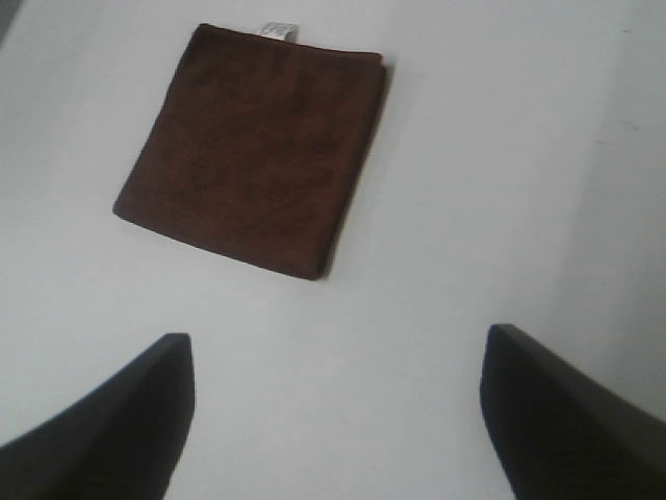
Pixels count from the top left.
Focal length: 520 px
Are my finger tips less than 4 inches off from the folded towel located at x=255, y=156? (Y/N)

N.

